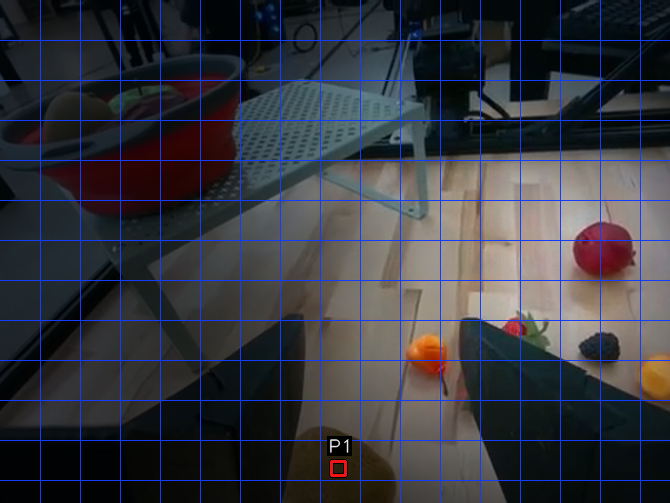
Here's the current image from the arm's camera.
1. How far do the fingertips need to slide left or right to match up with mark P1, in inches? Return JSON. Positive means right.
{"right_in": -0.5}
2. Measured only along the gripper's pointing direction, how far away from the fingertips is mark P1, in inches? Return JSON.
{"value_in": 4.3}
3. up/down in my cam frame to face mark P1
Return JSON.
{"value": "down"}
